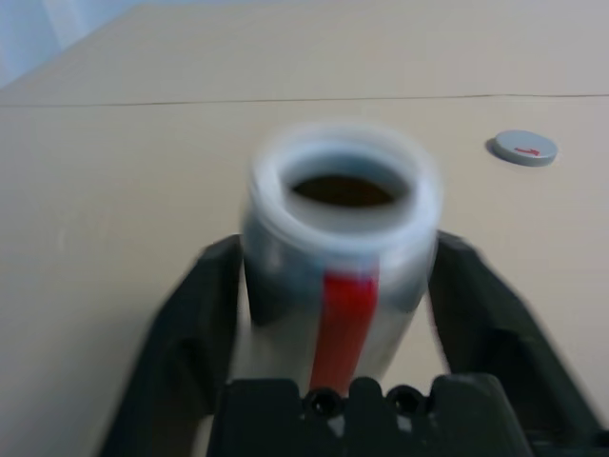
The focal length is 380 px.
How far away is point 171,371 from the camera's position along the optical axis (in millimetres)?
77

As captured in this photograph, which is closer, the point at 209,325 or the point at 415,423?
the point at 415,423

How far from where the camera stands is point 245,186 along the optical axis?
29.6 cm

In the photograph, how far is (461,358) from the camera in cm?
9.3

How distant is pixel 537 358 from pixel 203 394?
0.234 feet

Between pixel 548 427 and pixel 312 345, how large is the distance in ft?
0.173

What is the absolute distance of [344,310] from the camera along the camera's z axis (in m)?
0.091

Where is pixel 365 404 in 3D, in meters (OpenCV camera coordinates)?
(0.010, 0.029, 0.061)

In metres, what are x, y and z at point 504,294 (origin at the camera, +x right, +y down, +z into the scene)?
(0.047, 0.015, 0.088)

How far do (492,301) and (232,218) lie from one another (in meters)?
0.203

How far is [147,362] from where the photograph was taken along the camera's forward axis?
75 mm

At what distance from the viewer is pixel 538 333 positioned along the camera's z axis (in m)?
0.078

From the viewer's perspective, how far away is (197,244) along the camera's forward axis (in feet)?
0.800

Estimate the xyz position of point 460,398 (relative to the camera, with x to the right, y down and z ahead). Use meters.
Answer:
(0.025, 0.028, 0.061)

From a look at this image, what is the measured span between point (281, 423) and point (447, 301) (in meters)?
0.060

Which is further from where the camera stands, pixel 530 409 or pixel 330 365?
pixel 330 365

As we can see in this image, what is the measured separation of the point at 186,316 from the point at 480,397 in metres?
0.061

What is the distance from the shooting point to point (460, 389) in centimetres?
6.2

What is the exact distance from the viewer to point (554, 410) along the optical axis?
0.068 meters
